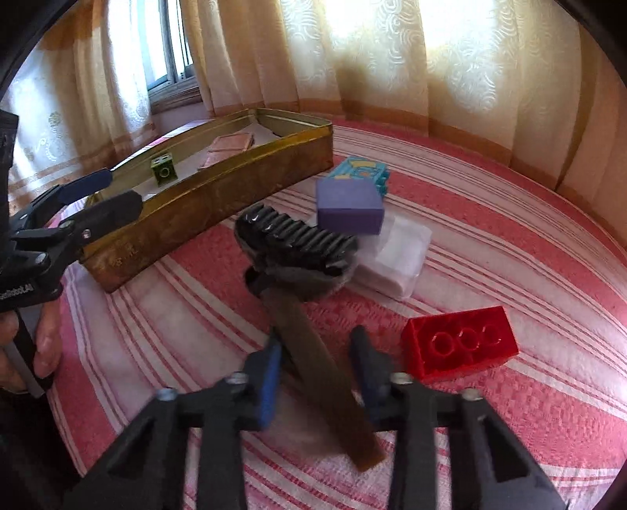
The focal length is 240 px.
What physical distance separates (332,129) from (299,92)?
0.26 m

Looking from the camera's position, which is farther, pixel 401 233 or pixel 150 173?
pixel 150 173

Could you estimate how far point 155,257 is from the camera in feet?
0.57

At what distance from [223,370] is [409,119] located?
430 mm

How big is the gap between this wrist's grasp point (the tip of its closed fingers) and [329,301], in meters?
0.03

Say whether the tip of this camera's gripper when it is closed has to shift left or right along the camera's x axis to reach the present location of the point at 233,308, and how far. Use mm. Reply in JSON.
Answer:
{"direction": "left", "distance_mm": 53}

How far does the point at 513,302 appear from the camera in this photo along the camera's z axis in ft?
0.43

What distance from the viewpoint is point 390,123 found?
1.165 feet

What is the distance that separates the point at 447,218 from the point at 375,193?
0.10m

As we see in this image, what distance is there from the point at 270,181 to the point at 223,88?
1.530 ft

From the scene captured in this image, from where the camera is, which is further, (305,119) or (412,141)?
(412,141)

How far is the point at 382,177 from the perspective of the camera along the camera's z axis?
0.622ft

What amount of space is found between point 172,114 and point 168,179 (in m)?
0.70

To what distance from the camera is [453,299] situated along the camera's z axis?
0.14m

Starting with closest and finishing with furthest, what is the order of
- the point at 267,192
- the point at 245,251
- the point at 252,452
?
1. the point at 252,452
2. the point at 245,251
3. the point at 267,192

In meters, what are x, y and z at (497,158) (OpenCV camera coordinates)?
(0.299, -0.185, 0.283)

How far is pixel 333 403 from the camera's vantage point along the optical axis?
3.54 inches

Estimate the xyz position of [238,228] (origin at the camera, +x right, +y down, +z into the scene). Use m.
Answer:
(-0.042, -0.023, 0.124)

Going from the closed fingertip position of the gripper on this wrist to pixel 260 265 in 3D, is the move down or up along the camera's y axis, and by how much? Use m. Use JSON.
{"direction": "up", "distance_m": 0.039}

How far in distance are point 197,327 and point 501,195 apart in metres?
0.34

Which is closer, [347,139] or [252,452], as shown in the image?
[252,452]

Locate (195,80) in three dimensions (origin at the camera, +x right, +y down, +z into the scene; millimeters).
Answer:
(-423, -662, 564)

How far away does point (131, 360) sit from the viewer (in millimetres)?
118

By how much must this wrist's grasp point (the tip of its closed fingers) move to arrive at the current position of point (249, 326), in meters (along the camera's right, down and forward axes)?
(-0.040, -0.004, 0.007)

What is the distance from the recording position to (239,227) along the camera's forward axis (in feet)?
0.41

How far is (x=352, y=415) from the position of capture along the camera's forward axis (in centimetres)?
8.6

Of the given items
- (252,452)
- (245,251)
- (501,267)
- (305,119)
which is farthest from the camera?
(305,119)
